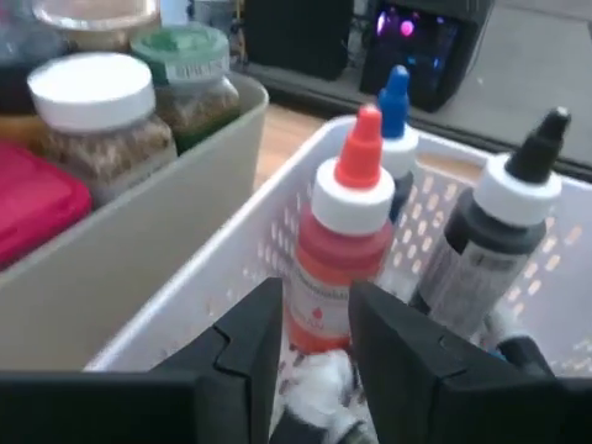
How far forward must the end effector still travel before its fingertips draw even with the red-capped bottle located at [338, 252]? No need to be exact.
Around 0.03 m.
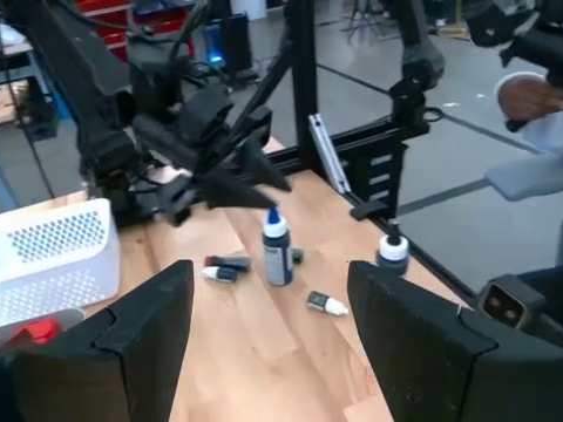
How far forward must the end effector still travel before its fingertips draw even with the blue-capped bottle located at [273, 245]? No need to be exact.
Around 0.33 m.
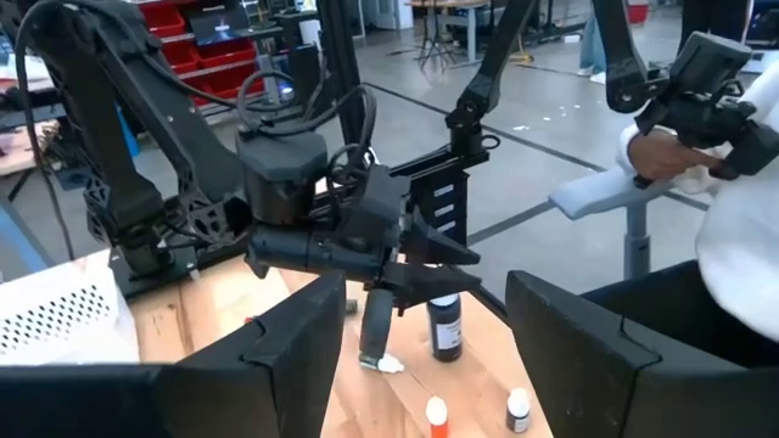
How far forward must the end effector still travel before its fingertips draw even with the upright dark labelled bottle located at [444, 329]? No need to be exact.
Around 0.23 m.
